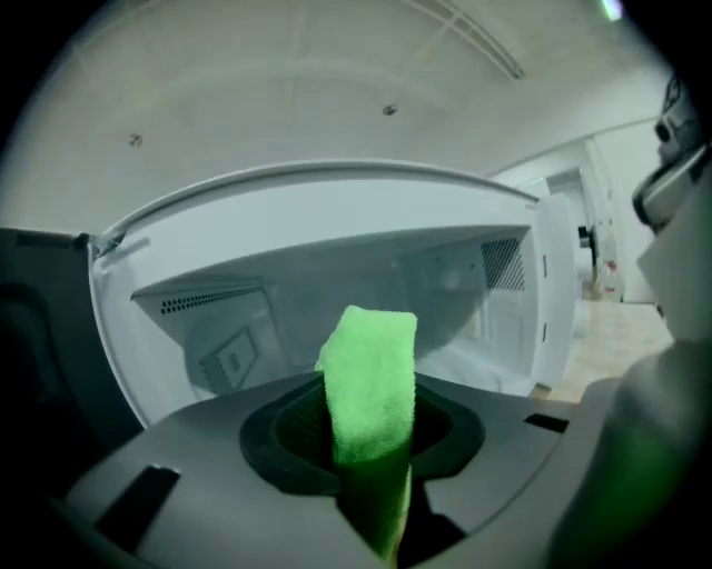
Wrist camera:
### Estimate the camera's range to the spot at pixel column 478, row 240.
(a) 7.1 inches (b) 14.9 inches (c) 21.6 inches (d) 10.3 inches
(a) 7.1 inches

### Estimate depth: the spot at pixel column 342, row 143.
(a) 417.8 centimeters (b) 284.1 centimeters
(b) 284.1 centimeters

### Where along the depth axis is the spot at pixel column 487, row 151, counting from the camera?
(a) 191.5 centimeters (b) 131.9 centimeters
(a) 191.5 centimeters

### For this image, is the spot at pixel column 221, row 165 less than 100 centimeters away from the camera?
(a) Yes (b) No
(b) No

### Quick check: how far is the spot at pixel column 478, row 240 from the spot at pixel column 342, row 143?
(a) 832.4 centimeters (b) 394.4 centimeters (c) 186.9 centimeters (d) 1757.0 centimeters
(b) 394.4 centimeters

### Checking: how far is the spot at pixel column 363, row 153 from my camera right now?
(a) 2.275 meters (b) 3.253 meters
(b) 3.253 meters

